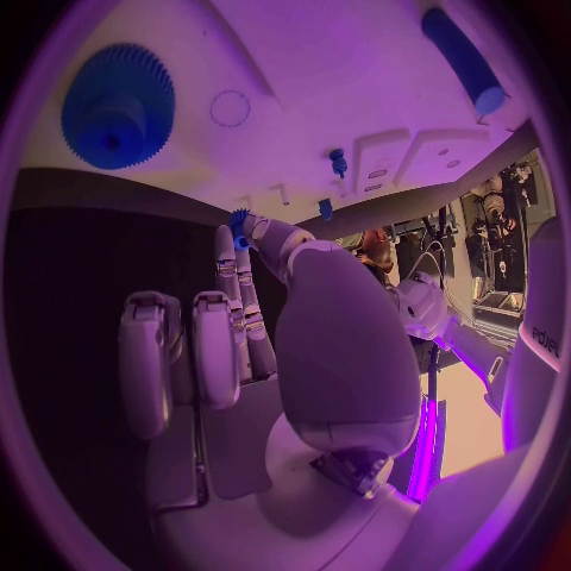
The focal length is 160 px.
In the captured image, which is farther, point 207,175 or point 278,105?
point 207,175

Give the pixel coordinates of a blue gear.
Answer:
[117,106]

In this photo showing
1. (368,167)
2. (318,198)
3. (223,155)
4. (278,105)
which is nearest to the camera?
(278,105)

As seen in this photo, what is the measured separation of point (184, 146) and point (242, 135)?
0.040m

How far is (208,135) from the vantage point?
81 mm

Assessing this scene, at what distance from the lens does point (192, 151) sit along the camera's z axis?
88mm

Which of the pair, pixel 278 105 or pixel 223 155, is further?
pixel 223 155

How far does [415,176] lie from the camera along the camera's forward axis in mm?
160

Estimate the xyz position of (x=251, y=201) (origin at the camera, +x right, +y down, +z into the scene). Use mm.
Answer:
(-37, -84, 188)

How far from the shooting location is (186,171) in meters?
0.104

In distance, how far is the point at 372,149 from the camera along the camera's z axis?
0.112 meters

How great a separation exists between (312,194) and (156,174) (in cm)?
18.4

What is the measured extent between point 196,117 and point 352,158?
0.144 metres

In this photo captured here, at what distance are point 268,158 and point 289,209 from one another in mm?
123

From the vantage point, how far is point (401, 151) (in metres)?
0.113

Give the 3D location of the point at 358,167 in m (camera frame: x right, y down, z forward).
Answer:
(0.082, -0.100, 0.141)

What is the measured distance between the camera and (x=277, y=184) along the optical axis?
167mm

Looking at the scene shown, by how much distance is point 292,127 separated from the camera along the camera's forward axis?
9.4 centimetres
